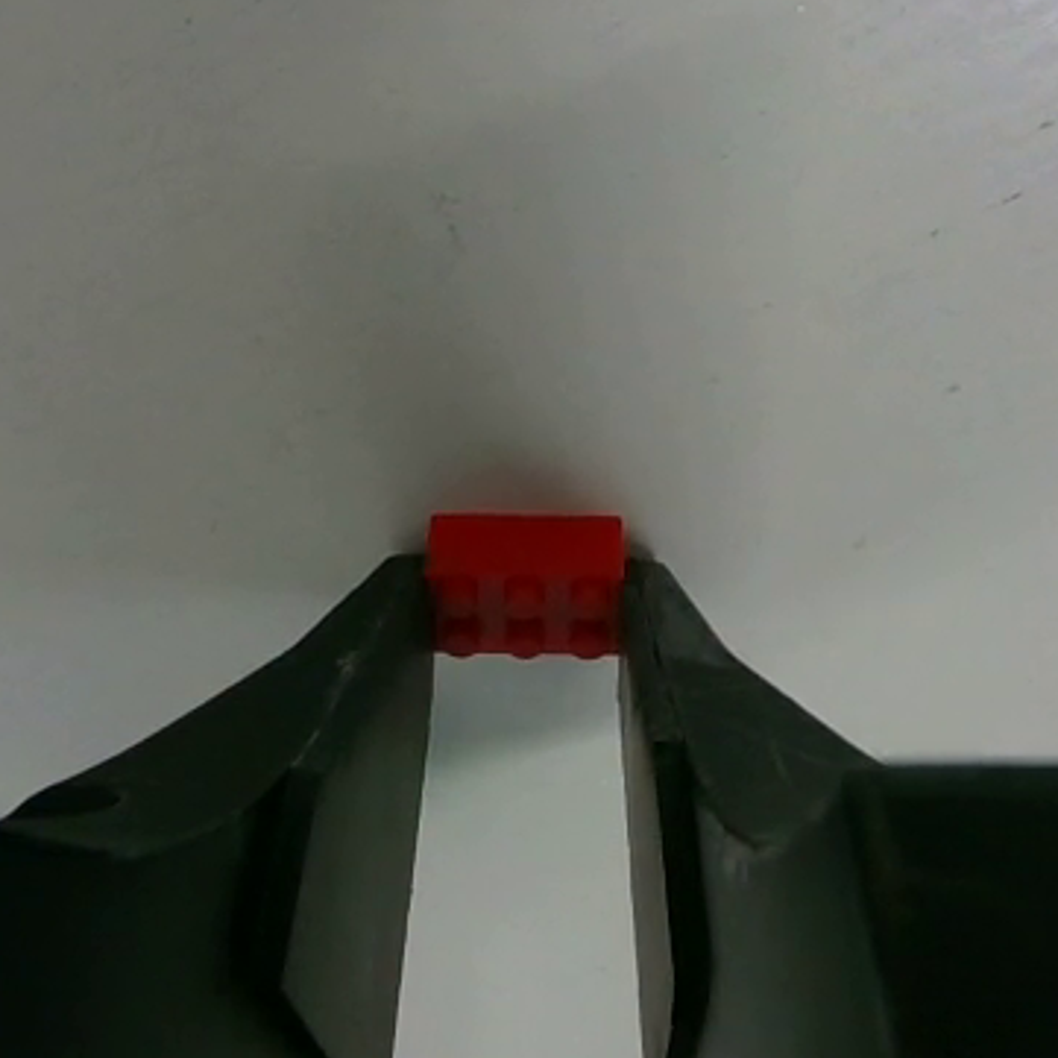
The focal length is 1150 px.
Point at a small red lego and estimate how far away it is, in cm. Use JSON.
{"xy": [526, 575], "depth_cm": 13.9}
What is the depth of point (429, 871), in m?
0.20
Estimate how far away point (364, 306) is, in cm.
12.2
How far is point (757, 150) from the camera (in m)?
0.11
